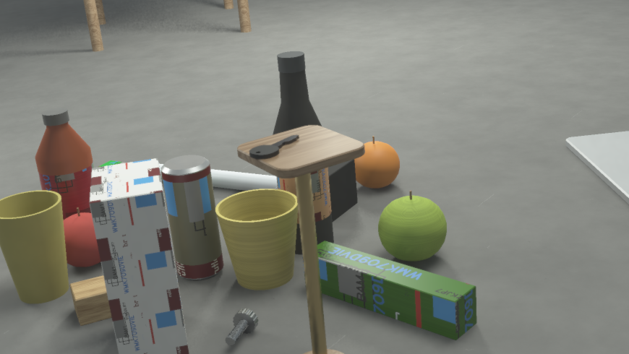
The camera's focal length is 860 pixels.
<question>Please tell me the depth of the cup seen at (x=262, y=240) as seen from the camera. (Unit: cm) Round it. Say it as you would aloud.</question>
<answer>Ninety centimetres.</answer>
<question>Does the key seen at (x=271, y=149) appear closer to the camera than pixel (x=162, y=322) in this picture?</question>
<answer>Yes.</answer>
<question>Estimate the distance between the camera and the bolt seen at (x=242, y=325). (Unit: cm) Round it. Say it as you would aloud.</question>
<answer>Eighty-four centimetres.</answer>
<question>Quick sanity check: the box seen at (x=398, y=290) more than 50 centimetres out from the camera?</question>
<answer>Yes.</answer>
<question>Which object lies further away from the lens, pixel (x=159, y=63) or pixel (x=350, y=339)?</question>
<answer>Pixel (x=159, y=63).</answer>
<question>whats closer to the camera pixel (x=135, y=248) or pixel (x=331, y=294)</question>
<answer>Pixel (x=135, y=248).</answer>
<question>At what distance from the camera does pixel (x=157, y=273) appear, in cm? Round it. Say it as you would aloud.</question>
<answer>Seventy-eight centimetres.</answer>
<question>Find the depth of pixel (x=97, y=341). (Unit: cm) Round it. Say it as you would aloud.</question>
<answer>Eighty-six centimetres.</answer>
